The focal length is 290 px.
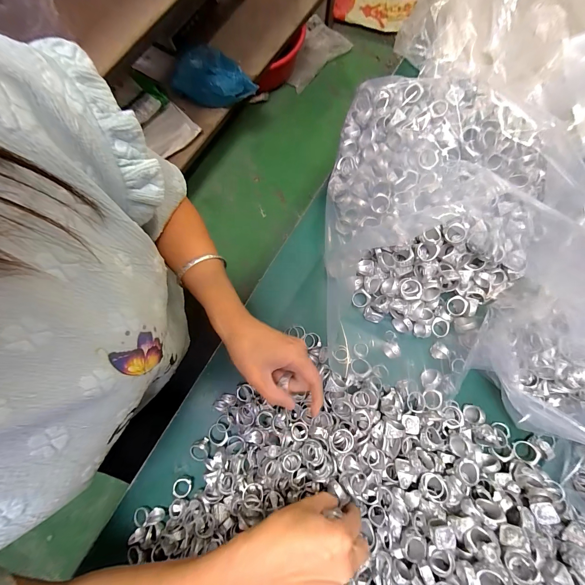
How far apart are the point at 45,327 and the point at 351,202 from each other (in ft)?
1.195

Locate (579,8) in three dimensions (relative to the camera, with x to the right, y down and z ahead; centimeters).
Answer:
(45.4, -45.1, 45.8)

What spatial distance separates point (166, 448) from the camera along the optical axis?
36.7cm

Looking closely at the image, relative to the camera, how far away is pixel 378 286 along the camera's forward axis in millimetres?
395

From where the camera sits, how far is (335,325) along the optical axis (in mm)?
401

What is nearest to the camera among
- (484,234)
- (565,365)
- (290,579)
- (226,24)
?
(290,579)

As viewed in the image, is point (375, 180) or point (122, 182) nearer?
point (122, 182)

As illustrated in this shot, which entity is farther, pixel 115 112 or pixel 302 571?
pixel 302 571

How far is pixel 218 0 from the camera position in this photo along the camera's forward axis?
116.2cm

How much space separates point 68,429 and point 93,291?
0.104m

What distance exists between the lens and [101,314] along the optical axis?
21.0 centimetres

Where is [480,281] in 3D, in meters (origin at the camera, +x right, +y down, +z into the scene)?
(0.258, -0.015, 0.395)

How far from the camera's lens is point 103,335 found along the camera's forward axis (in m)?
0.212

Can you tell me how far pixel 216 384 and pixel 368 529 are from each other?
0.786 feet

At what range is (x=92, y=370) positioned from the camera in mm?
209

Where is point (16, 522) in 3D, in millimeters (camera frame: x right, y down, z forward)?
(-189, 158, 198)

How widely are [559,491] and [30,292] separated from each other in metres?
0.563

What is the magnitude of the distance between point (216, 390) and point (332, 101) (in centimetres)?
132.4

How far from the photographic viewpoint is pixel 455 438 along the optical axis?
0.351m

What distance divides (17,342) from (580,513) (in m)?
0.588

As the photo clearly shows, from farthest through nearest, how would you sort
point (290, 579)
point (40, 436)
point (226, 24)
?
1. point (226, 24)
2. point (290, 579)
3. point (40, 436)

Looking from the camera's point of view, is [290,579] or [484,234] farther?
[484,234]

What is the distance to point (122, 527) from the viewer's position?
34.1 centimetres
